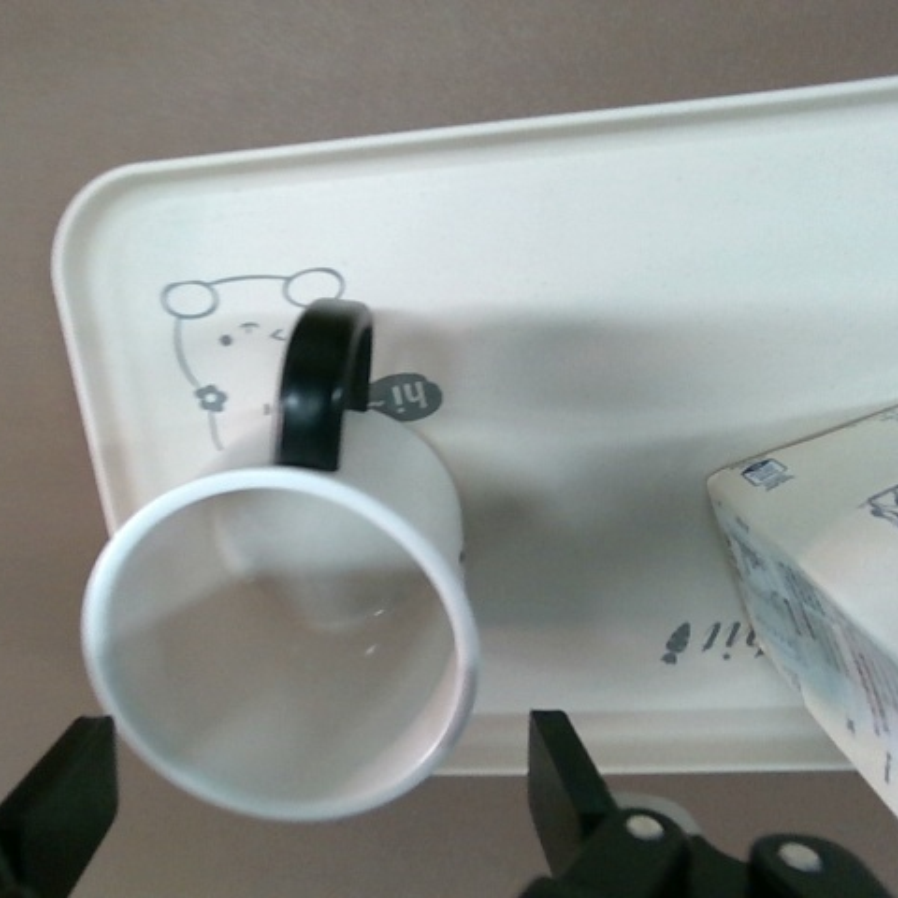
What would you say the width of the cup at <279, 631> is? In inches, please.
around 3.3 inches
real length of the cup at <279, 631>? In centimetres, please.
around 12.3 centimetres
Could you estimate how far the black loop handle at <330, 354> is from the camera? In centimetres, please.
around 16.7 centimetres
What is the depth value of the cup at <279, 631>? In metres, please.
around 0.250 metres
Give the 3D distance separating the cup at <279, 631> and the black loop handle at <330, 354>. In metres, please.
around 0.119 metres
